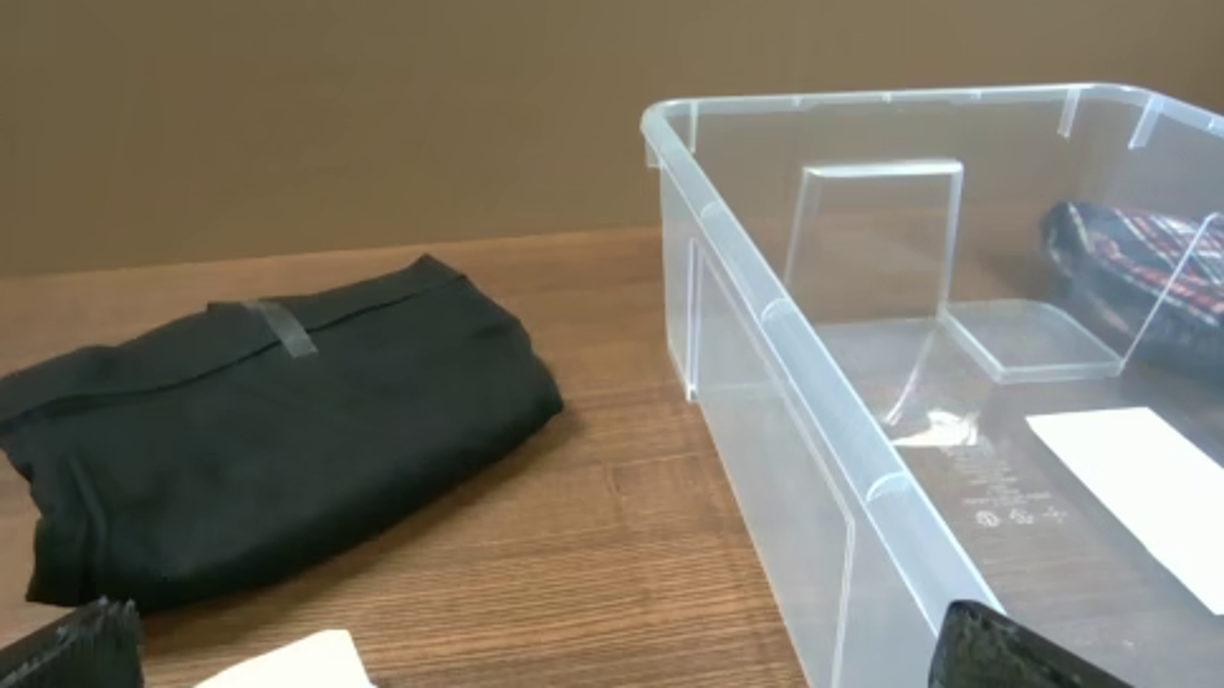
(1) Distance of the container located at <972, 259> relative to the black garment located at <218, 448> in centimeters?
Solution: 43
(2) The length of the black garment located at <218, 448> is what in centimeters?
Solution: 22
(3) depth check: the black garment located at <218, 448> vs the container, which is farther
Solution: container
